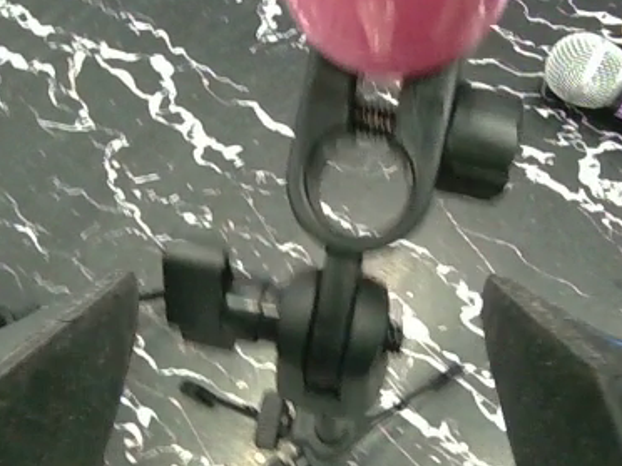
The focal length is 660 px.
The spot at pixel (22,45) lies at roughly fifty-one centimetres from the camera.
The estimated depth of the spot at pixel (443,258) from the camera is forty-four centimetres.
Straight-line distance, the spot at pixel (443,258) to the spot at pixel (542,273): seven centimetres.
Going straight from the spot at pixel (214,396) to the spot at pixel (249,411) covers two centimetres.
